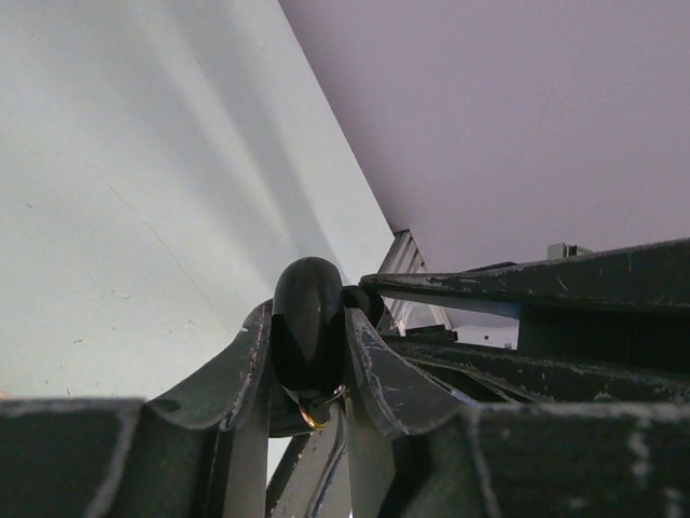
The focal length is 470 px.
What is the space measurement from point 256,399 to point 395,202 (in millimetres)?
812

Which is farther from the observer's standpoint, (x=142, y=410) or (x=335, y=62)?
(x=335, y=62)

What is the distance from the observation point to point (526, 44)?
26.43 inches

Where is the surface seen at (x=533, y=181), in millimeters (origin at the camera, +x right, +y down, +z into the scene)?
(307, -126, 776)

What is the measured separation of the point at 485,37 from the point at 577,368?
0.660 m

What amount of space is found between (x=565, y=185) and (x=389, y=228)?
0.294 metres

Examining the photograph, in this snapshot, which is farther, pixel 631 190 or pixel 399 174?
pixel 399 174

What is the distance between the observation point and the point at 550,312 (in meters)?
0.152

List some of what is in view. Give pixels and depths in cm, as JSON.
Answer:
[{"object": "black case", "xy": [304, 297], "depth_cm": 14.5}]

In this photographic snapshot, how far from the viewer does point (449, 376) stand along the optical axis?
0.168 m

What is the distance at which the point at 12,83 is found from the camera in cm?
34.0

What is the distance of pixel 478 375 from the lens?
0.157 m

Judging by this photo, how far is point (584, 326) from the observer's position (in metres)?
0.147

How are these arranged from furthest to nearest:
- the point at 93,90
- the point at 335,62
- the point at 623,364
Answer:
the point at 335,62 > the point at 93,90 > the point at 623,364

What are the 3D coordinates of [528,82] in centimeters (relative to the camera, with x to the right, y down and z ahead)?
(27.0, -26.0, 69.7)

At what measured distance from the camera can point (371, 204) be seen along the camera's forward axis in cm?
81.2

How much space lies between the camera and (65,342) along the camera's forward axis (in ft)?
1.093

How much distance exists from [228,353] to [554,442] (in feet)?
0.267
